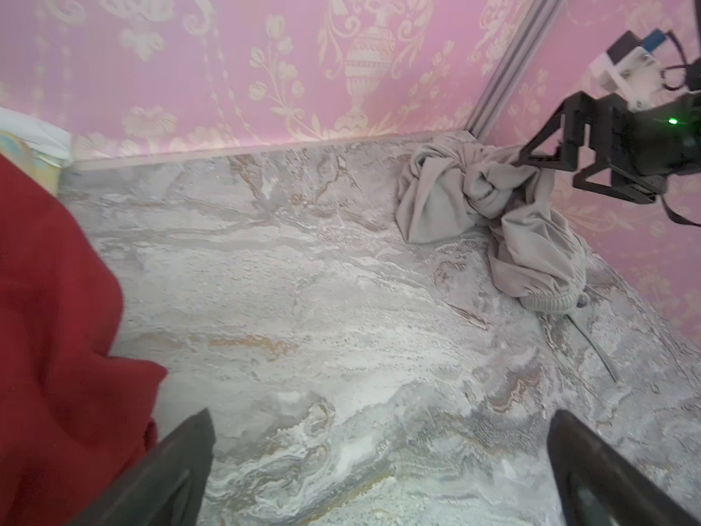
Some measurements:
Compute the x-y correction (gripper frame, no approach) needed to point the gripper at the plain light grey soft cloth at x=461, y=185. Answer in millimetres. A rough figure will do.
110 mm to the right / 64 mm down
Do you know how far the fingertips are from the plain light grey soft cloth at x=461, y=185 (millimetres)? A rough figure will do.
388 mm
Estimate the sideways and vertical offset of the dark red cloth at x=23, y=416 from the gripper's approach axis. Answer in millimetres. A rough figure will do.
152 mm to the left / 45 mm down
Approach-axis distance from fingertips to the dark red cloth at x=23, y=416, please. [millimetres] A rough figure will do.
40 mm
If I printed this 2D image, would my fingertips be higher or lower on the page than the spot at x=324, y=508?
higher
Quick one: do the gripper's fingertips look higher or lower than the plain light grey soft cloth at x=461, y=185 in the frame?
lower
